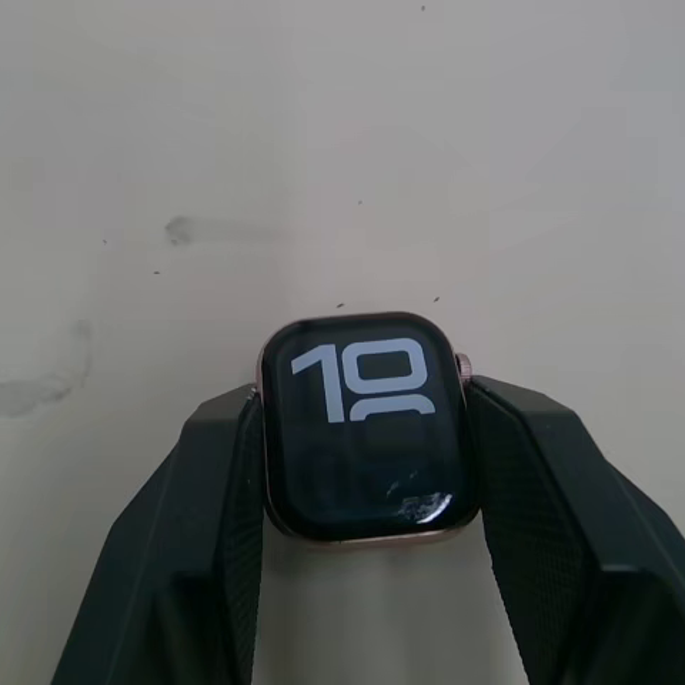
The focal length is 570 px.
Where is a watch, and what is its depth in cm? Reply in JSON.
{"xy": [361, 396], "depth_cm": 9.3}
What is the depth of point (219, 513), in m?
0.064
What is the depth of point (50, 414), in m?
0.111
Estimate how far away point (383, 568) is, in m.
0.103
